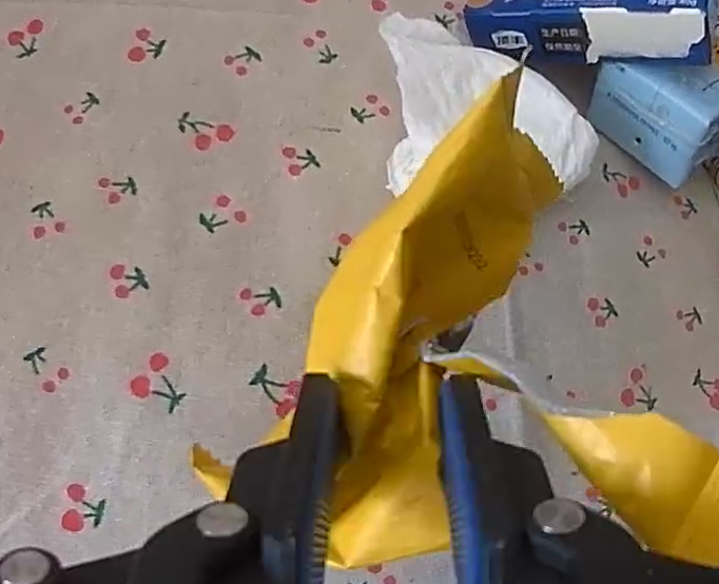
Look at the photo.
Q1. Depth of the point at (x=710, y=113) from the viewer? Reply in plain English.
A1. Somewhere near 19.0 cm.

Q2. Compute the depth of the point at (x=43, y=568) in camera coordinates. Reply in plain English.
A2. I'd estimate 7.0 cm.

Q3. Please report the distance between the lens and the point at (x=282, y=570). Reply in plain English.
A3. It's roughly 7.4 cm from the lens.

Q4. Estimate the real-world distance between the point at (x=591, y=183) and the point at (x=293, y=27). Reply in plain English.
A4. Estimated: 12.2 cm.

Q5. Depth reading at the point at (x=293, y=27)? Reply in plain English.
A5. 21.7 cm or so.

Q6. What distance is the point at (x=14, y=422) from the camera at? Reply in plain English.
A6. That's 15.9 cm.

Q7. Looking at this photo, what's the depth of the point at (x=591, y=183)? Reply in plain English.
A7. Depth: 22.4 cm.

